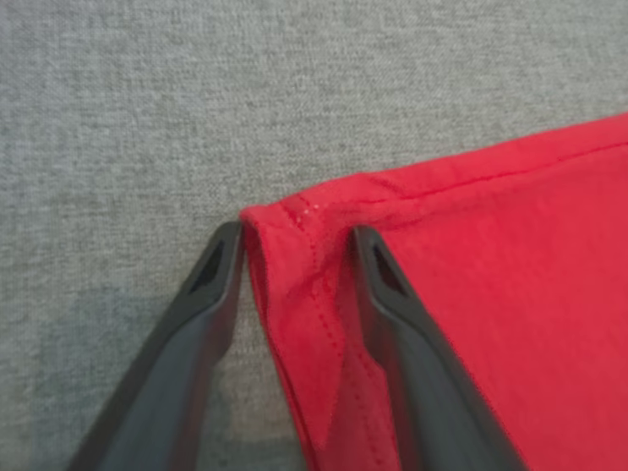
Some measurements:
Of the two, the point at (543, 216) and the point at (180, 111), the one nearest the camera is the point at (180, 111).
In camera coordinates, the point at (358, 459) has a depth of 9.2 centimetres.
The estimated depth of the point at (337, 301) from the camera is 9.7 centimetres.
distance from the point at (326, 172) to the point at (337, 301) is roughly 3.0 centimetres
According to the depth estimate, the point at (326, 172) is 9.9 centimetres from the camera.
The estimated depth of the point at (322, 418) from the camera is 9.1 centimetres.
